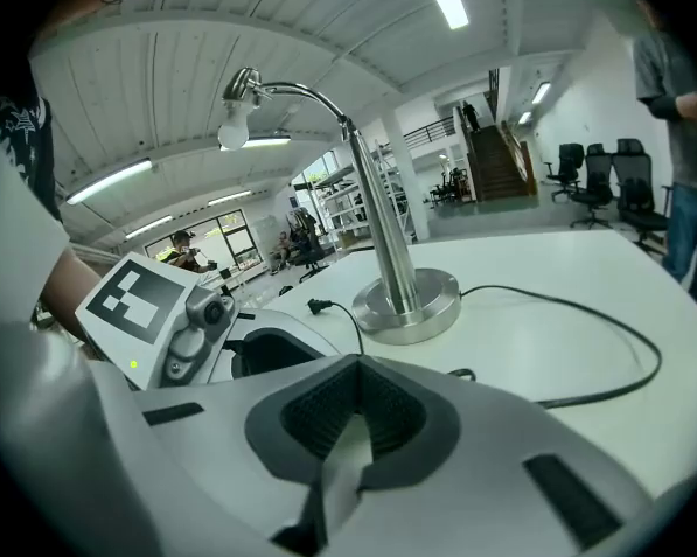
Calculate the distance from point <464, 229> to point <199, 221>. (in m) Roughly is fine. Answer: Roughly 7.5 m in a straight line.
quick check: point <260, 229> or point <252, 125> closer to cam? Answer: Point <252, 125>, by the look of it.
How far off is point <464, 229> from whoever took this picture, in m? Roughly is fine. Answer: Roughly 2.9 m from the viewpoint.
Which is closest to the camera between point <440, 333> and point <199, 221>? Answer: Going with point <440, 333>.
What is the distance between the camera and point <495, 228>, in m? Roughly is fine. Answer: Maybe 2.5 m.
